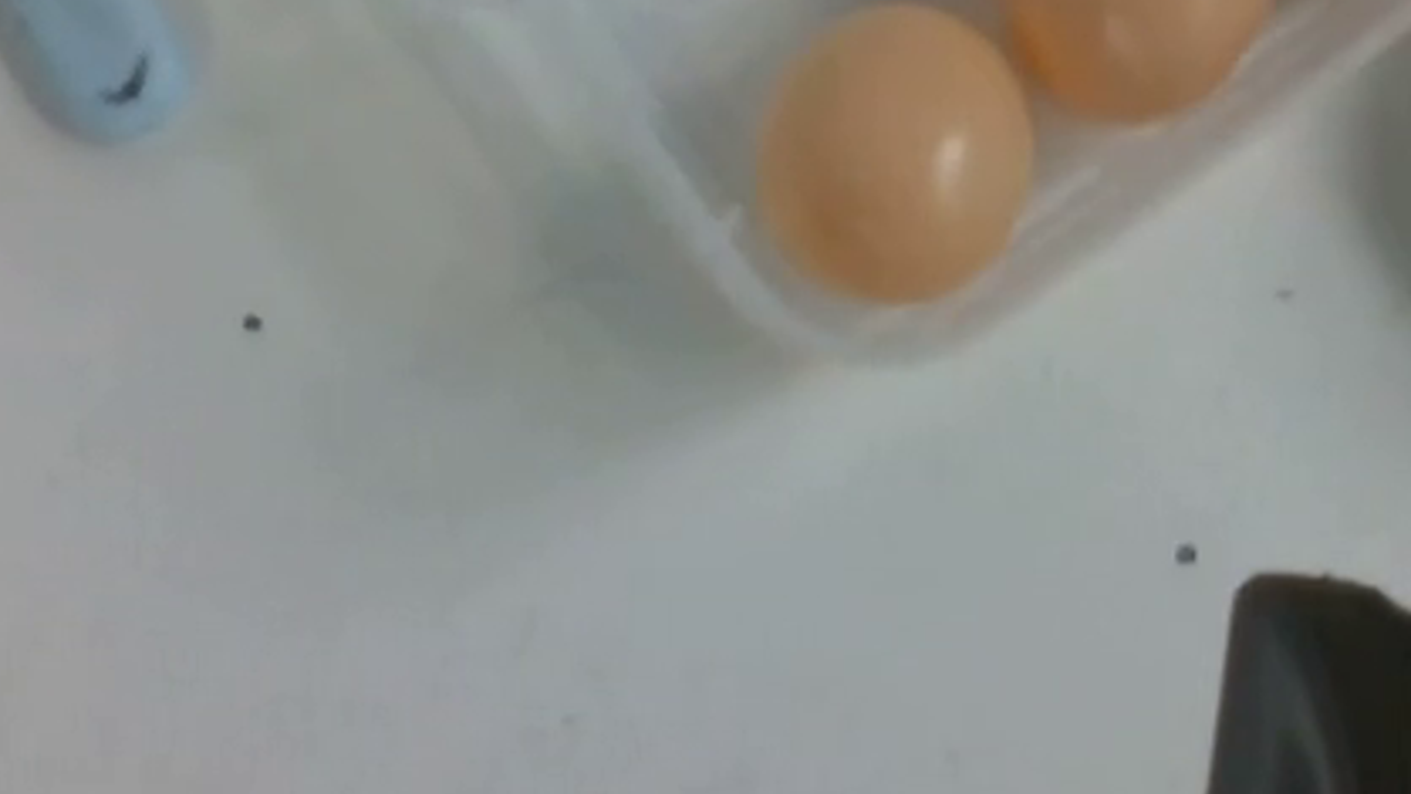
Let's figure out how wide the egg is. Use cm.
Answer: 4.3 cm.
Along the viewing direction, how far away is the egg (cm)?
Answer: 30.9 cm.
